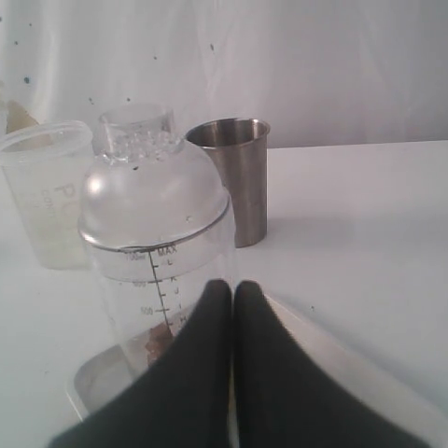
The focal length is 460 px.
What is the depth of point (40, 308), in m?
0.456
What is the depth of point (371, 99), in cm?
72.7
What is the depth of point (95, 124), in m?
0.838
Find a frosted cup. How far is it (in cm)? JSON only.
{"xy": [45, 159], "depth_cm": 44.7}
